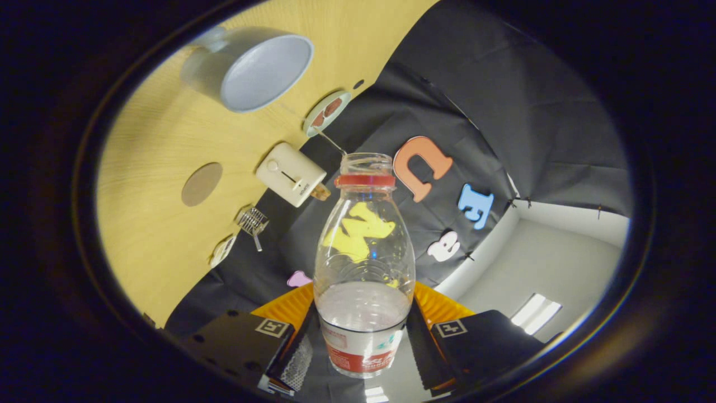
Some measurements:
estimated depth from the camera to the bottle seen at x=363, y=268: 8.4 cm
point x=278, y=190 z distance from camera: 41.0 cm
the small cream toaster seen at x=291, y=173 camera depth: 40.1 cm
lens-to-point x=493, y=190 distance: 103.5 cm
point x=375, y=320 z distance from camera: 7.8 cm
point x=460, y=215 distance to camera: 104.2 cm
